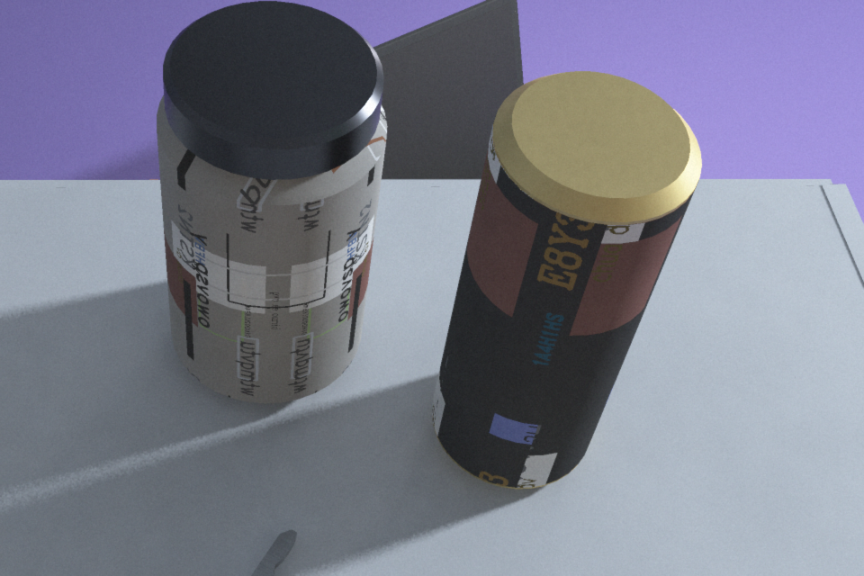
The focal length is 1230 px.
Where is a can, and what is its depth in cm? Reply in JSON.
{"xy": [558, 271], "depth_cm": 30.6}
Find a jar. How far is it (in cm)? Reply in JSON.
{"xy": [269, 195], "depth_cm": 32.1}
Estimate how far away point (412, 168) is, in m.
1.21
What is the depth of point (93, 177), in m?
1.24
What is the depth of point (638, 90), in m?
0.32
